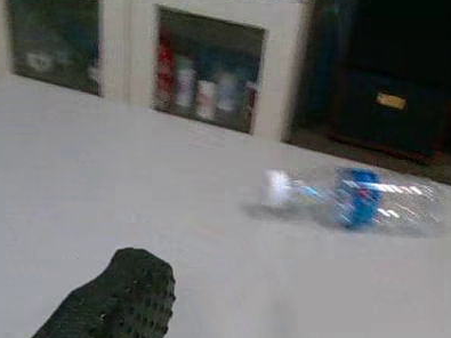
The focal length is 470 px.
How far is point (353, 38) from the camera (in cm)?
92.8
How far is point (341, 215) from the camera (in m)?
0.392
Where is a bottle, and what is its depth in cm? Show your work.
Position in the image: (355, 200)
Edge pixels: (263, 190), (440, 207)
Size in pixels = sqrt((440 - 263)^2 + (207 - 190)^2) = 178 px
Real size ≈ 15.9 cm
Depth = focal length * real size / size in pixels = 470 * 15.9 / 178 = 42.0 cm
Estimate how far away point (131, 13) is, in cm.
96.1
